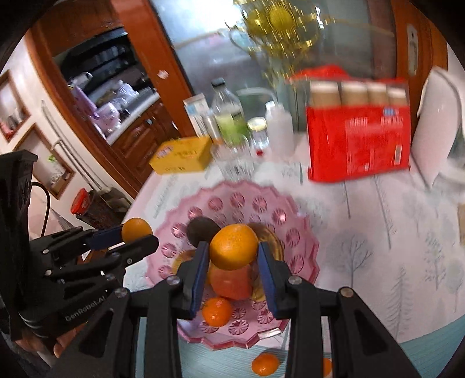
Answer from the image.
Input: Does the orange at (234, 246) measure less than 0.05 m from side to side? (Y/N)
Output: Y
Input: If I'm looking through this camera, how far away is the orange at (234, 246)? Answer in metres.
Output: 0.109 m
